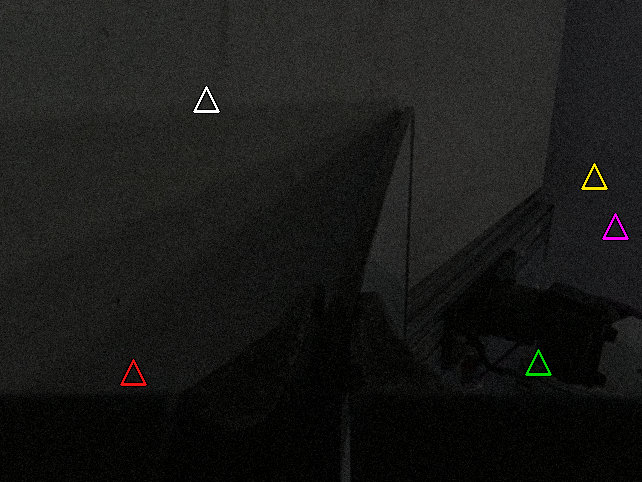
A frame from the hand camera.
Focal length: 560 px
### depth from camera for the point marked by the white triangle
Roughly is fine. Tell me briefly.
Roughly 0.23 metres from the viewpoint.

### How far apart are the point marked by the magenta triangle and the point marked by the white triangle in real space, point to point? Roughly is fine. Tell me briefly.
Somewhere around 0.71 metres.

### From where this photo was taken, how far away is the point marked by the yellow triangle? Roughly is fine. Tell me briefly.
About 0.77 metres.

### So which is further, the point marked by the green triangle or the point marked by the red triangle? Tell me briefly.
Probably the point marked by the green triangle.

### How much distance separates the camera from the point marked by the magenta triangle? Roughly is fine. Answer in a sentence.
I'd estimate 0.77 metres.

